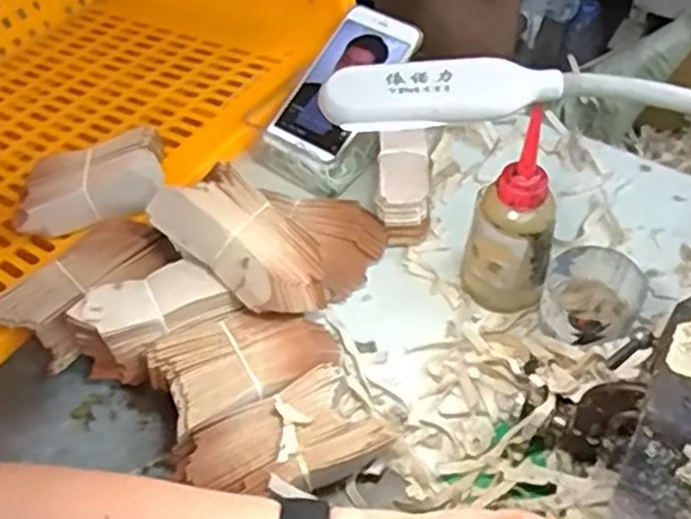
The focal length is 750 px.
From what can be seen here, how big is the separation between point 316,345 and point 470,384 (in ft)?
0.37

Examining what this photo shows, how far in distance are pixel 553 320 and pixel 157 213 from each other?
0.934ft

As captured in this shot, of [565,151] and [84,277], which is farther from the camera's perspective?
[565,151]

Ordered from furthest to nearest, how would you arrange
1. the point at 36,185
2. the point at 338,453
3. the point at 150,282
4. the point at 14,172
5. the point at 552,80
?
the point at 14,172
the point at 36,185
the point at 150,282
the point at 338,453
the point at 552,80

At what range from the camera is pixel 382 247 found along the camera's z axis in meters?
0.59

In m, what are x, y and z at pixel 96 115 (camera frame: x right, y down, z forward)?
(-0.244, -0.142, 0.740)

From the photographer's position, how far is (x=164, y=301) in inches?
20.75

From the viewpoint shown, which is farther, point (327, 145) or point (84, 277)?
point (327, 145)

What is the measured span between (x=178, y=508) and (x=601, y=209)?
0.44 metres

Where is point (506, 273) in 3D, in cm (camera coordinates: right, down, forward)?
(11.5, 1.0, 53.2)

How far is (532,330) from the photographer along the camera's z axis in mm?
557

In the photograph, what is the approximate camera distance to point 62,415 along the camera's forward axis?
0.54 metres

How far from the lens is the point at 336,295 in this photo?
57.6 centimetres

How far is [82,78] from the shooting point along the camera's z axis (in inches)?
31.25

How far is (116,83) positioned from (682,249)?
0.57 m

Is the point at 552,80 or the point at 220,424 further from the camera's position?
the point at 220,424

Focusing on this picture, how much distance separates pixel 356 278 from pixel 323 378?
0.11m

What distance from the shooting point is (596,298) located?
0.56 metres

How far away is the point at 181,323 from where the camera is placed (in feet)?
1.73

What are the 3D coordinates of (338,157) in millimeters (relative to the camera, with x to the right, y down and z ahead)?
(-5, -86, 625)

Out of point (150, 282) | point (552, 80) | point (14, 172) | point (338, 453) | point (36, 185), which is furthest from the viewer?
point (14, 172)

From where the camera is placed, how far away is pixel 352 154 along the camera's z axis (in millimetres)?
635
